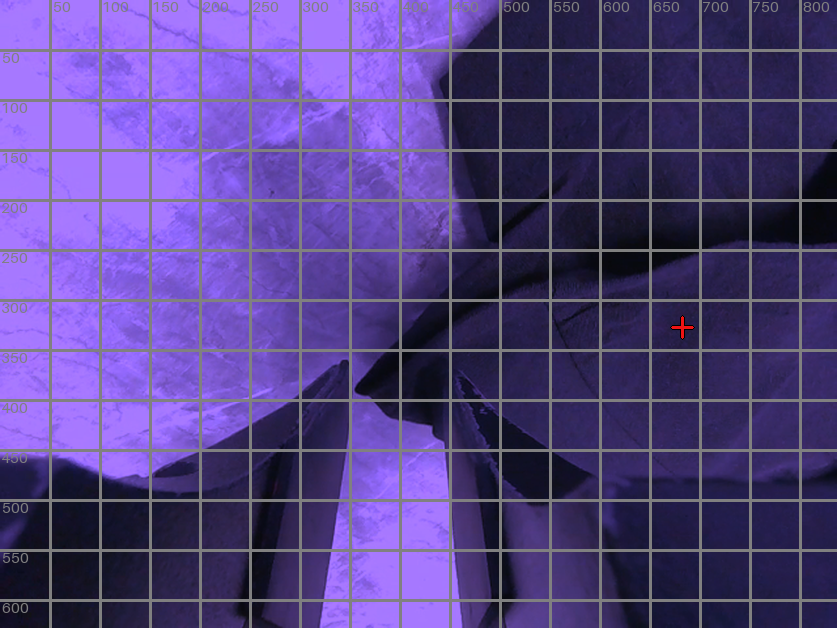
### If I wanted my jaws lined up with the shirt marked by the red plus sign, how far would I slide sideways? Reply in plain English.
Seen from the wrist camera, the shirt marked by the red plus sign is offset from the fingertips by 10.4 centimeters to the right.

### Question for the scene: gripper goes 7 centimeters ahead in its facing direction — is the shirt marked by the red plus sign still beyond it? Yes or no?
No

